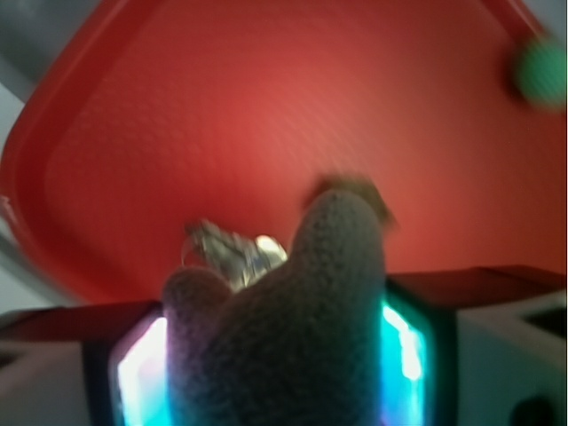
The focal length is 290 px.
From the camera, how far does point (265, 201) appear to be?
0.537ft

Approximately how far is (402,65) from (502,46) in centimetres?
6.8

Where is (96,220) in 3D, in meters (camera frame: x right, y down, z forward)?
(-0.097, 0.002, 0.160)

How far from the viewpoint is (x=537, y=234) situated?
0.594 ft

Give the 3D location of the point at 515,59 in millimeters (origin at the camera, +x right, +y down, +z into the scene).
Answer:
(149, -95, 159)

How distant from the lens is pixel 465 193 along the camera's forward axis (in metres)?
0.172

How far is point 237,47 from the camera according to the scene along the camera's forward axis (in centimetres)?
14.9

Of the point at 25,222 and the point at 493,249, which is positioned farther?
the point at 493,249

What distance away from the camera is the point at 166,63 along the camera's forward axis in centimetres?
14.8

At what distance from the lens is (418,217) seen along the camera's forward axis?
172mm

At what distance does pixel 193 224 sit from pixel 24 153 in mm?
95

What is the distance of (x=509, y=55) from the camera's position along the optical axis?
0.519ft

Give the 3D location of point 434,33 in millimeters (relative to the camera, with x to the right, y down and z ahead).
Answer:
(92, -103, 153)

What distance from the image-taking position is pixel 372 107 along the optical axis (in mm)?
159

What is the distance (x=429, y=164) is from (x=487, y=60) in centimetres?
7.1

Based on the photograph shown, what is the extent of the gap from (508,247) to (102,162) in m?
0.253

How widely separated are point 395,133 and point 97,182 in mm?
168

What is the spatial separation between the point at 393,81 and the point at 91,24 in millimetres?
157

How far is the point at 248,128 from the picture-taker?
0.514 ft
